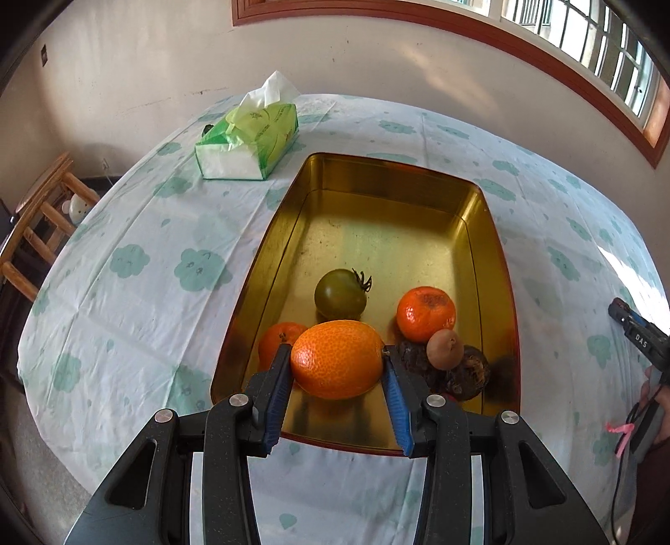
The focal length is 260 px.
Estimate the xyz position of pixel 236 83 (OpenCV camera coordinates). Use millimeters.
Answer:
(-340, -687, 637)

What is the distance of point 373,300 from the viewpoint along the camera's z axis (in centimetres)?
20.1

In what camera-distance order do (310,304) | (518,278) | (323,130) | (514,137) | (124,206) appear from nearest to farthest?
(310,304)
(518,278)
(124,206)
(323,130)
(514,137)

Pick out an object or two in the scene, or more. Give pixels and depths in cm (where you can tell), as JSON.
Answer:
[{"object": "small brown fruit", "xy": [445, 354], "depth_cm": 13.9}, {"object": "mandarin", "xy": [426, 312], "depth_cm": 16.1}, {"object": "wooden chair", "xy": [40, 218]}, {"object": "green tomato", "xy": [340, 293], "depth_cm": 17.0}, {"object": "large orange", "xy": [337, 364], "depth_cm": 9.7}, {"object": "tissue pack", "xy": [247, 140], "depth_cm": 24.4}]

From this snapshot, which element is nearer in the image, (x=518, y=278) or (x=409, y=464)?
(x=409, y=464)

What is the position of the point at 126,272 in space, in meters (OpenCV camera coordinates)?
(-0.223, -0.012, 0.208)

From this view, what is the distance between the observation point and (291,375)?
0.10 meters

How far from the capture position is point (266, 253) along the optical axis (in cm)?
17.5

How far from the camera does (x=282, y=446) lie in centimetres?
14.3

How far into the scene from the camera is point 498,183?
312 millimetres

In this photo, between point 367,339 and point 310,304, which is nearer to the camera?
point 367,339

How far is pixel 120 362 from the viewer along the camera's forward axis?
159 mm

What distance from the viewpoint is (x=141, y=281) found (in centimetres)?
20.3

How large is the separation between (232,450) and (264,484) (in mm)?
118

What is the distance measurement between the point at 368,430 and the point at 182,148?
1.565ft

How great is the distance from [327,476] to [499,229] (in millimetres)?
302

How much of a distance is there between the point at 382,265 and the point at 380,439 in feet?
0.46

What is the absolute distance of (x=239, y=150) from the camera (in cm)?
24.9
